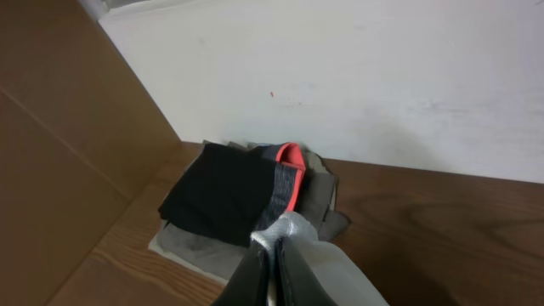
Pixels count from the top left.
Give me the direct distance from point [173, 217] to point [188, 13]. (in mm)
358
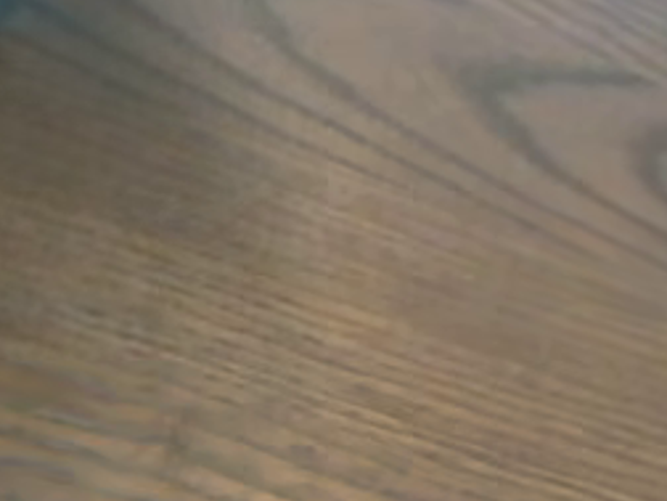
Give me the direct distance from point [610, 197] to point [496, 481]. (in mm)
145
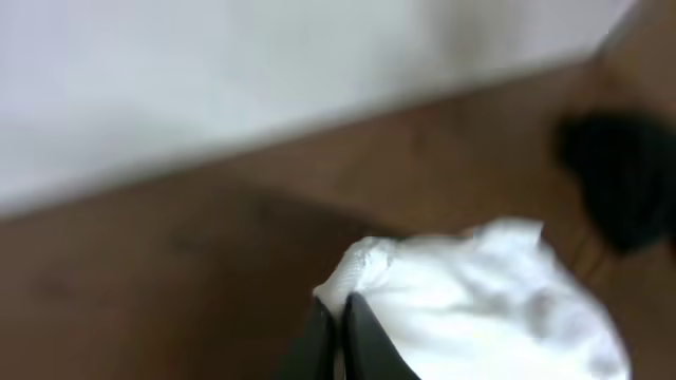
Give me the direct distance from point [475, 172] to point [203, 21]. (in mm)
388
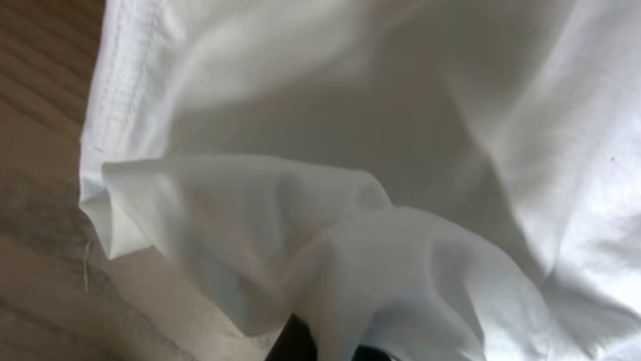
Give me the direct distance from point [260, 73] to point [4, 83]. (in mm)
90
